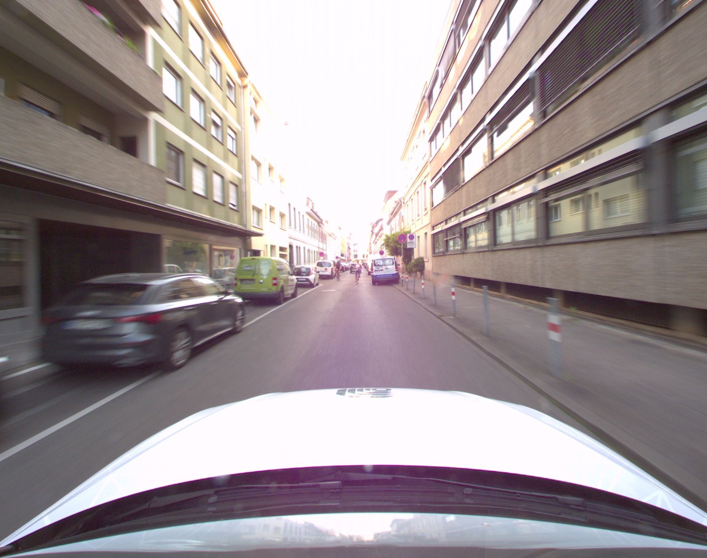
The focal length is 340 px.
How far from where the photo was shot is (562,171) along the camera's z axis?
7.38 m

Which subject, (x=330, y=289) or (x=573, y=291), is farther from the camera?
(x=330, y=289)

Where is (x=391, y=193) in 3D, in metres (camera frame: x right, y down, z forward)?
(6.70, -15.11, 58.88)

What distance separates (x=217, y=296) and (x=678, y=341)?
25.8 ft

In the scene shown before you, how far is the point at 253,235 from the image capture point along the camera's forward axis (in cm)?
1971

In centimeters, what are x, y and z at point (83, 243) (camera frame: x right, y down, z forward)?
(-968, -127, 1220)

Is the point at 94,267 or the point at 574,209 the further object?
the point at 574,209

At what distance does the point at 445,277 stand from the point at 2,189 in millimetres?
18918

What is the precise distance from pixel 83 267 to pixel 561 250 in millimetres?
15065

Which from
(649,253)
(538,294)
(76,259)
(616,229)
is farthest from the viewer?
(76,259)

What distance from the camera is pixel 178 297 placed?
5428 mm

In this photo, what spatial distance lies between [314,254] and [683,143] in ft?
145

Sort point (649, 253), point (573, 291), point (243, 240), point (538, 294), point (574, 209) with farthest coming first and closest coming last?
point (574, 209), point (243, 240), point (538, 294), point (573, 291), point (649, 253)

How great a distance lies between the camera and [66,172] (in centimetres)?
729

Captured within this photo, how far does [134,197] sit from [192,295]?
4438 millimetres

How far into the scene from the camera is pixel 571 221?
83.0 ft

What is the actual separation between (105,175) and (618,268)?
1152 cm

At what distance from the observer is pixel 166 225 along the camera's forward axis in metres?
11.7

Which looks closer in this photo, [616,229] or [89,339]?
[89,339]

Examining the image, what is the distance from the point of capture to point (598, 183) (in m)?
6.51

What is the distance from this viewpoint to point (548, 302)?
362 inches

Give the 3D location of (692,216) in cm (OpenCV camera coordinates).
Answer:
(487, -90, 471)

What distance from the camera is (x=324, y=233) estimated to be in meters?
60.7
